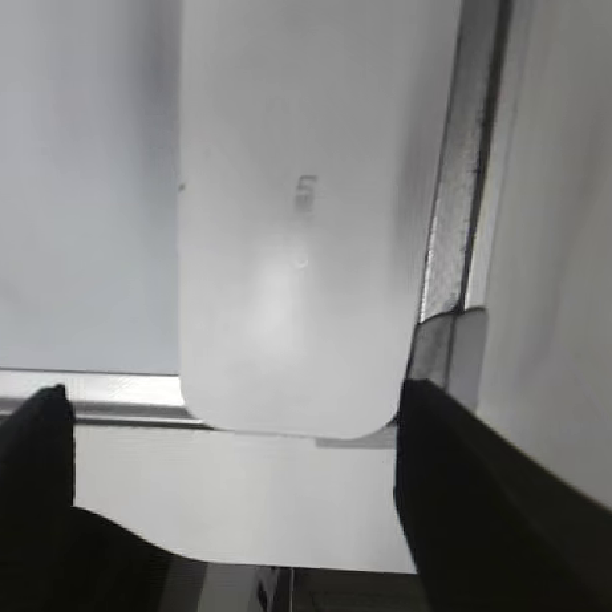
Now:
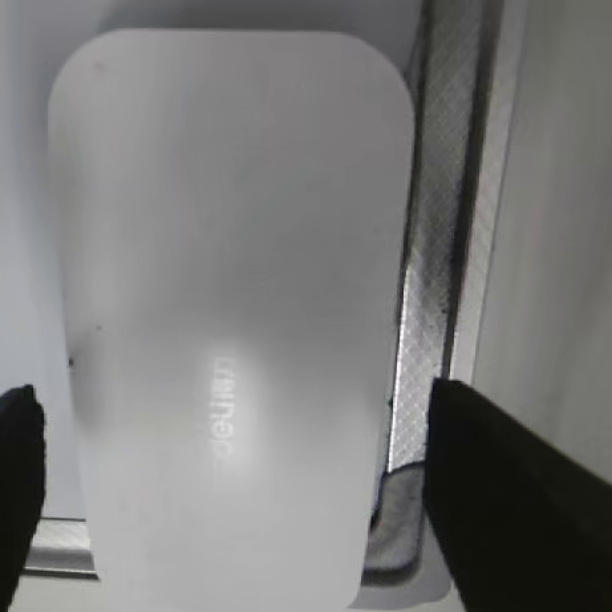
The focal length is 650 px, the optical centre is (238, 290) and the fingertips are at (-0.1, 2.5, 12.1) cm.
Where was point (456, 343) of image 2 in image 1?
[482, 201]
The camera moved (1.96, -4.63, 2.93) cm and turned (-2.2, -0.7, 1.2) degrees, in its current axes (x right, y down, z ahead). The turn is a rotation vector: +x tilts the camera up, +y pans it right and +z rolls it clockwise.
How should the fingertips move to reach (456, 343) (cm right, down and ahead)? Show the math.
Match in image 1: (482, 201)
Lens distortion: small
With the camera's turn undone = (482, 201) rotated by (2.2, 0.7, -1.2) degrees = (490, 170)
Disparity in y = 170 − 343 = -173 px
Pixels from centre = 170 − 290 = -120 px
Depth = (focal length × move down − pixels from centre × move ahead) / disparity = (650 × (-4.63) − (-120) × 2.93) / (-173) = (-3009.5 − (-351.6)) / (-173) = -2657.9 / (-173) = 15.4 cm
Right of the camera = (x − centre x) × depth / focal length = (456 − 238) × 15.4 / 650 = 5.2 cm
Down from the camera = (y − centre y) × depth / focal length = (343 − 290) × 15.4 / 650 = 1.3 cm
Offset = (right, down, depth) − fingertips = (5.2, 1.3, 15.4) − (-0.1, 2.5, 12.1) = (5.3, -1.2, 3.3) cm
Is that point where the fingertips would close? no
